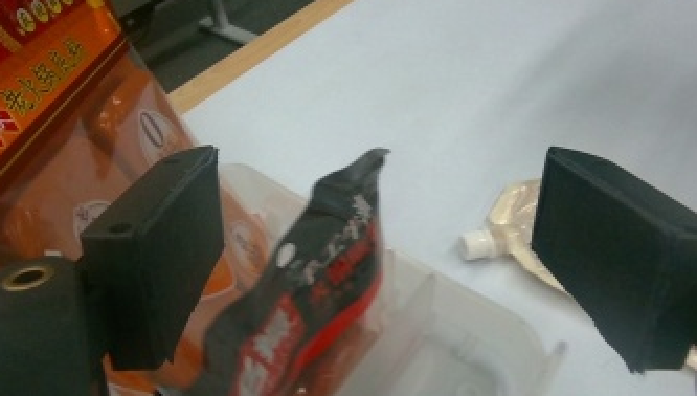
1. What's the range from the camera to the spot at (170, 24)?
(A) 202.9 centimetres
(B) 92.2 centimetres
A
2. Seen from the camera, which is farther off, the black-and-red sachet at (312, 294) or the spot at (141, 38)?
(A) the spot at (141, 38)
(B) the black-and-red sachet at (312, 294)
A
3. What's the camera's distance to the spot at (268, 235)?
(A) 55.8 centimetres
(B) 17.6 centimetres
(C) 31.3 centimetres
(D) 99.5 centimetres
C
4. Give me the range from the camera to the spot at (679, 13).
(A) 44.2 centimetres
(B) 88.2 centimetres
A
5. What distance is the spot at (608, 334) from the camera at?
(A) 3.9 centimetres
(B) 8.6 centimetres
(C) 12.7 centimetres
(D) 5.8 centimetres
B
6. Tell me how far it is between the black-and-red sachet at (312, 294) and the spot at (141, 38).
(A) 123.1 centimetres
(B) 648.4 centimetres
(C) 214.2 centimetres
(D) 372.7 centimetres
C
